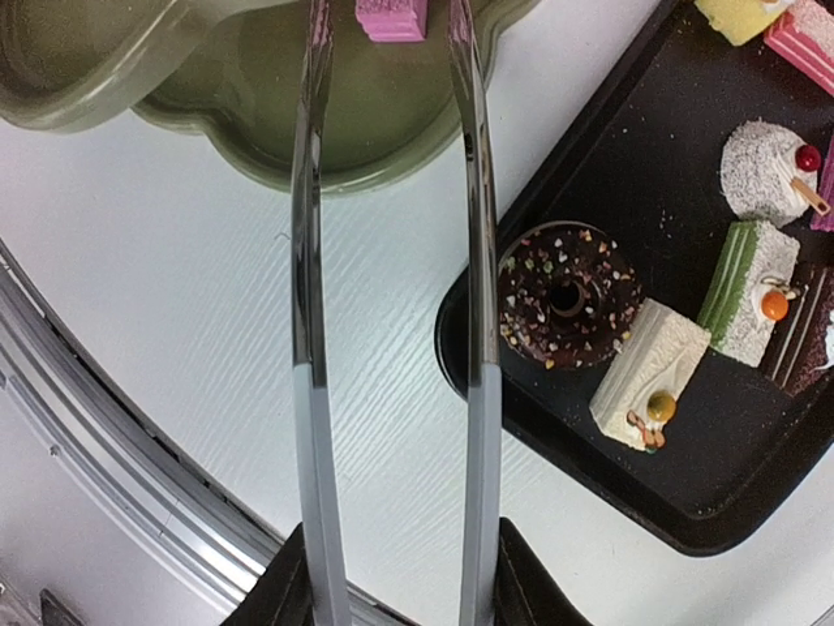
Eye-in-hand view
How far is it, along the gripper's heading, from the fingertips to the small cake at (635,398)? Reply in plain English. The small cake at (635,398): 8.5 cm.
How far is the chocolate doughnut laterally from where the fingertips are? Reply in plain English. 7.8 cm right, approximately.
up or down in the picture so the gripper points at the black tray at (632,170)
Reply in plain English. The gripper should go up.
How far is the chocolate doughnut in front of your fingers, counting only the direction they point? Reply in plain English. 12.6 cm along the approach axis.
Estimate how far the small cake at (635,398) sits to the left or right of the gripper tips. Reply in plain English. From here, 10.4 cm right.
The black tray, left or right of the fingertips, and how much? Reply in plain English. 11.3 cm right or so.
How far forward of the tool tip is the black tray, along the tool axis? Reply in plain English. Around 14.4 cm to go.
